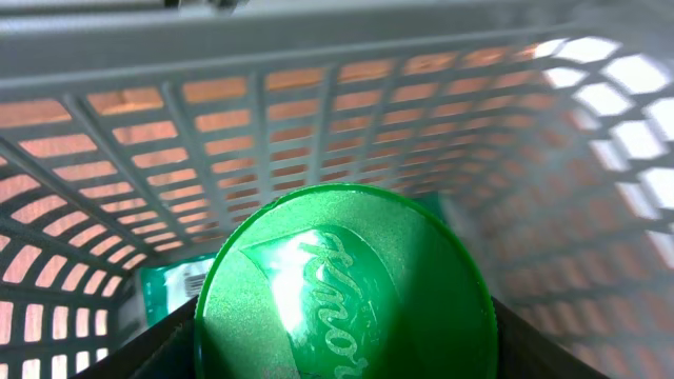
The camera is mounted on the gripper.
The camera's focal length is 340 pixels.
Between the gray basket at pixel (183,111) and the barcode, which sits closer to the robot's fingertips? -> gray basket
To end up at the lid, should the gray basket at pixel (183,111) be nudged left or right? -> right
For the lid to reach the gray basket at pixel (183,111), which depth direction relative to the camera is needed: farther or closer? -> farther
